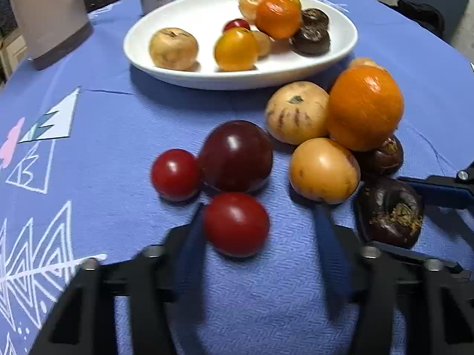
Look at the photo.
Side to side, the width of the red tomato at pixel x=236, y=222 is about 32 mm.
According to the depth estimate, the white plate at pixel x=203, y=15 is 280 mm from the camera.
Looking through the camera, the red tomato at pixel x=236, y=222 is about 98 mm away.
